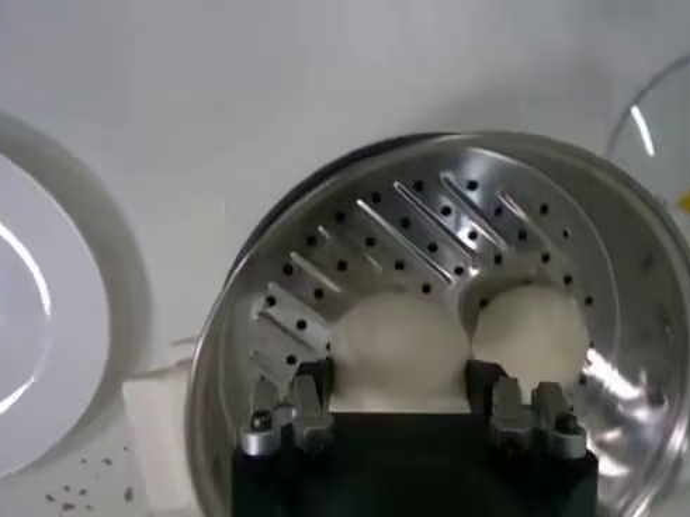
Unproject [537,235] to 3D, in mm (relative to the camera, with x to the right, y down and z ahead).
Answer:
(130, -16, 301)

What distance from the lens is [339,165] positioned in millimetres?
271

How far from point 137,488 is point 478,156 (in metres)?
0.453

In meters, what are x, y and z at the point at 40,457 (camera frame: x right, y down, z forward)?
(-0.282, 0.185, 0.444)

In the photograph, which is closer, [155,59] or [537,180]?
[537,180]

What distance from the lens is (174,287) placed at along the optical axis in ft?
1.405

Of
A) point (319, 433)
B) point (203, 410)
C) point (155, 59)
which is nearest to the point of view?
point (319, 433)

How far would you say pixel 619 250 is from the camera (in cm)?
29.3

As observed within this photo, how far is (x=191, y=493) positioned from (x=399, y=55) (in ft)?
1.201

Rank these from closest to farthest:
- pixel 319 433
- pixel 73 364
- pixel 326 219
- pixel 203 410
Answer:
pixel 319 433 → pixel 203 410 → pixel 326 219 → pixel 73 364

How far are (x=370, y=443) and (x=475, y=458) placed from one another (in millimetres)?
34

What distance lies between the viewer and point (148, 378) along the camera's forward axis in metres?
0.248

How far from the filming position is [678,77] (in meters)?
0.435

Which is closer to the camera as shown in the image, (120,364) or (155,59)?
(155,59)

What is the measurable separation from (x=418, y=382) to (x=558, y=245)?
0.499ft

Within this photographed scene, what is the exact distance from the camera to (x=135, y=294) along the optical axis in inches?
16.74

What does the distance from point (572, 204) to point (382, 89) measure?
0.201m

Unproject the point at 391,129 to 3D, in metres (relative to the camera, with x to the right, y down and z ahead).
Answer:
(0.043, -0.117, 0.419)

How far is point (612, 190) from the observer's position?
231 millimetres

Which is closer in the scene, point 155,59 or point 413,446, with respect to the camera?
point 413,446

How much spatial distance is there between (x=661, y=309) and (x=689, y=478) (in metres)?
0.464

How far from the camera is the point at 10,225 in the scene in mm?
389

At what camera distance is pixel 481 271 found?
30.3cm
